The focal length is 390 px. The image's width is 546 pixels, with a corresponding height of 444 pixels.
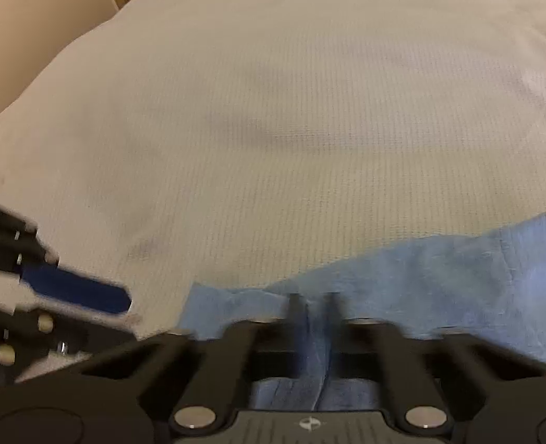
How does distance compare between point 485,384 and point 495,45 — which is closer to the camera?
point 485,384

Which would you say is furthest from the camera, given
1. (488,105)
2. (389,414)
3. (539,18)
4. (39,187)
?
(39,187)

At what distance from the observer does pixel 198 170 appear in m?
0.234

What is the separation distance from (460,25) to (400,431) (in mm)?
306

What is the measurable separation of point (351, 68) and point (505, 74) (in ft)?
0.358

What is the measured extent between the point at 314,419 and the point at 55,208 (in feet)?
0.938

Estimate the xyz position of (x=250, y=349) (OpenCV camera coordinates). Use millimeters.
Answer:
(-6, 30, 88)

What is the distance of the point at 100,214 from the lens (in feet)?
0.800

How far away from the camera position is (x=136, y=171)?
258 millimetres

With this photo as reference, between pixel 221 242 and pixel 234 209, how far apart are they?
21 millimetres

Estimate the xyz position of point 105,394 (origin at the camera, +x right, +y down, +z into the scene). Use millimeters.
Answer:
(-33, 33, 64)

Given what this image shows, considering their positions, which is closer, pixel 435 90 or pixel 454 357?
pixel 454 357

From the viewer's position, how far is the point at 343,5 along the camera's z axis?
0.357 meters

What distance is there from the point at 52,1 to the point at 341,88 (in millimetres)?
2057

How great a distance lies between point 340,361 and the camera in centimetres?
9.6

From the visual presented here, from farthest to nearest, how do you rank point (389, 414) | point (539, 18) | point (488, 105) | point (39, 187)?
point (39, 187) → point (539, 18) → point (488, 105) → point (389, 414)

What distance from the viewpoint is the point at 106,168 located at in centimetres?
28.0

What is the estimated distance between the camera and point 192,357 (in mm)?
88

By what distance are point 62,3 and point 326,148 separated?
2131 mm

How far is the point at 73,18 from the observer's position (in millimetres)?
1694

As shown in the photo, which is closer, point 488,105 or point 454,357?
point 454,357

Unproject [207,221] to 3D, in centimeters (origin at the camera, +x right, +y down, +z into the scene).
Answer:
(-3.5, 0.0, 20.3)

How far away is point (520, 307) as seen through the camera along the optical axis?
110 millimetres
